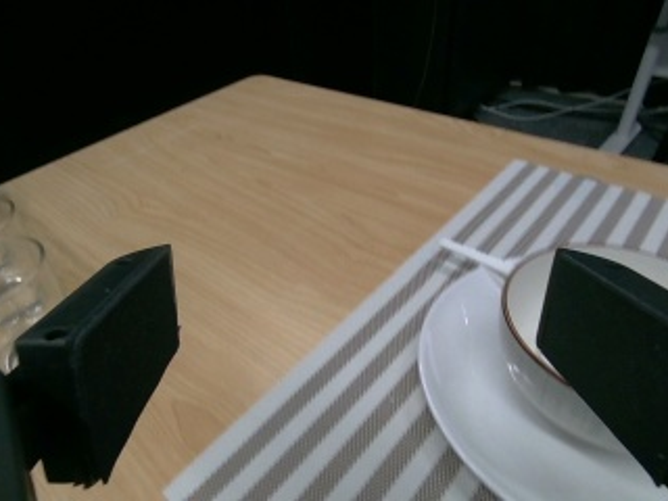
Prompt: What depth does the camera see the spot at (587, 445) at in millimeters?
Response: Roughly 249 mm from the viewpoint.

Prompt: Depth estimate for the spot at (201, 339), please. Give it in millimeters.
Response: Maybe 326 mm.

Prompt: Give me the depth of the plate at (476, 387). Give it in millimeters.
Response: 278 mm, roughly.

